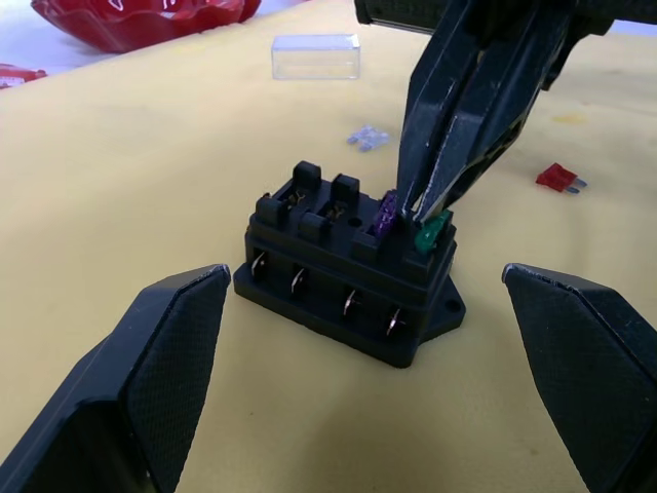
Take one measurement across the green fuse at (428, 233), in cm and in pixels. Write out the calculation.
Real span ≈ 1.2 cm
Edges: (420, 252), (437, 215)
Apparent span = √((437 - 420)² + (252 - 215)²) = 41 px
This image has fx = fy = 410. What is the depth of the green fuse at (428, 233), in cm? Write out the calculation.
Distance from the camera = focal length · real span / apparent span = 410 · 1.2 / 41 = 12.0 cm
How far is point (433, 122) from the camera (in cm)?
10.8
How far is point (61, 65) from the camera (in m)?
0.382
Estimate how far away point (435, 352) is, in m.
0.126
